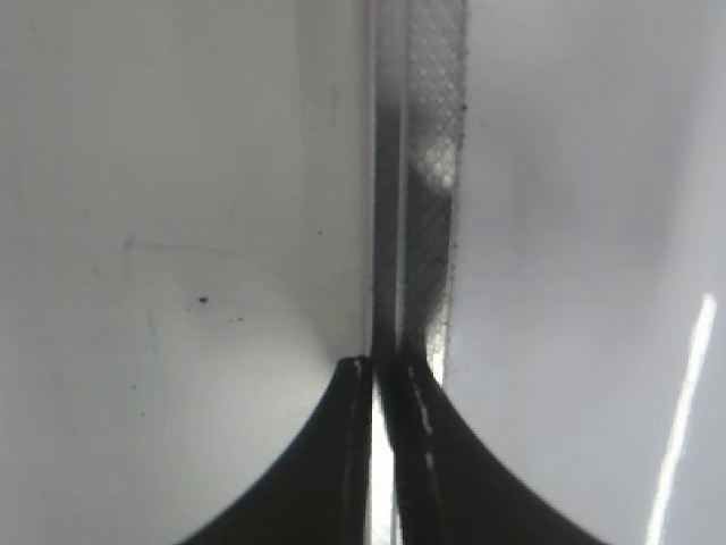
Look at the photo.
the spot at pixel [30, 296] observed depth - 105 millimetres.
3D dist the spot at pixel [318, 321] to the spot at pixel [394, 522] - 60 millimetres.
the spot at pixel [83, 136] z distance from camera - 97 millimetres.
